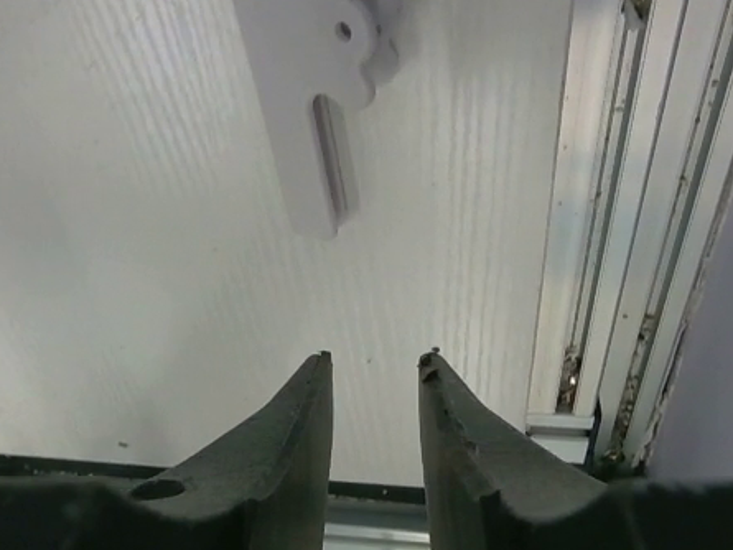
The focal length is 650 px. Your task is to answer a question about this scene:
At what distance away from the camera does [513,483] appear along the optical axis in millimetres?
76

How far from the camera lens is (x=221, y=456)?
0.287 feet

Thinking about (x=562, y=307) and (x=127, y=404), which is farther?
(x=127, y=404)

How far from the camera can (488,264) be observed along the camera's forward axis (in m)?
0.238

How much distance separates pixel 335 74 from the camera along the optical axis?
0.181m

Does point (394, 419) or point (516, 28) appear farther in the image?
point (394, 419)

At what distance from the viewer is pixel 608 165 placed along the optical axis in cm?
22.7

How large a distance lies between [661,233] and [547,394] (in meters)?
0.092

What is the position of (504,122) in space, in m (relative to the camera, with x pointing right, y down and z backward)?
(0.043, -0.048, -0.202)

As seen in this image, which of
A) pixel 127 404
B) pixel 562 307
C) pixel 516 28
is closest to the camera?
pixel 516 28

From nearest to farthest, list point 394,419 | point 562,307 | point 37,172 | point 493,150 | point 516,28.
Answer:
point 516,28 → point 493,150 → point 37,172 → point 562,307 → point 394,419

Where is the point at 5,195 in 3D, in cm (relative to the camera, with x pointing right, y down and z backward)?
(-14.0, -3.1, -25.2)

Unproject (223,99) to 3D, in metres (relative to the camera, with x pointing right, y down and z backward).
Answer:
(-0.047, -0.057, -0.212)

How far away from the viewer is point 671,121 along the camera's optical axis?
0.221 meters

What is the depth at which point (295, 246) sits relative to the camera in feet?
0.809

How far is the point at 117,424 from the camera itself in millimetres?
341

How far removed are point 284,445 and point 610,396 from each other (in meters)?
0.261

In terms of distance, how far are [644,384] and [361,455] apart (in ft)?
0.481

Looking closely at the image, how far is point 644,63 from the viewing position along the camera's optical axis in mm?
203

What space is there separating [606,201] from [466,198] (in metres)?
0.057

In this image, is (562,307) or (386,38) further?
(562,307)

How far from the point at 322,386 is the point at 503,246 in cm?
12.6

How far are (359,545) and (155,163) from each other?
0.265m
